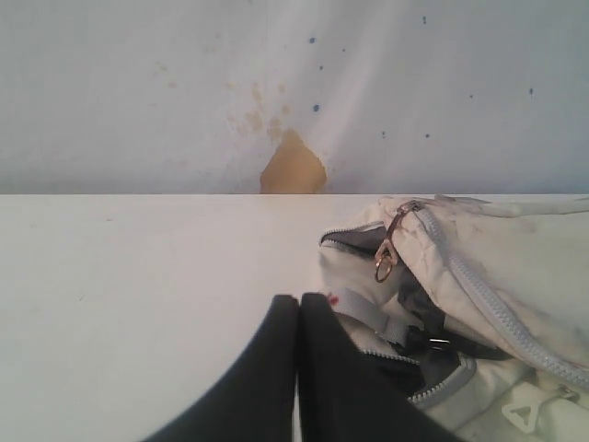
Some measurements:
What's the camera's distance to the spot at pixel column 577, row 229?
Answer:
Approx. 15.7 inches.
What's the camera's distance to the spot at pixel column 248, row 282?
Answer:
Approx. 20.6 inches.
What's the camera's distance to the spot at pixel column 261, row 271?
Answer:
Approx. 21.5 inches.
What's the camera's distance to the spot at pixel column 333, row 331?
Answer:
Approx. 3.7 inches.
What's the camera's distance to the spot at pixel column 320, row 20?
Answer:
Approx. 27.0 inches.
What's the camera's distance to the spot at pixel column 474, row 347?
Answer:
Approx. 13.7 inches.
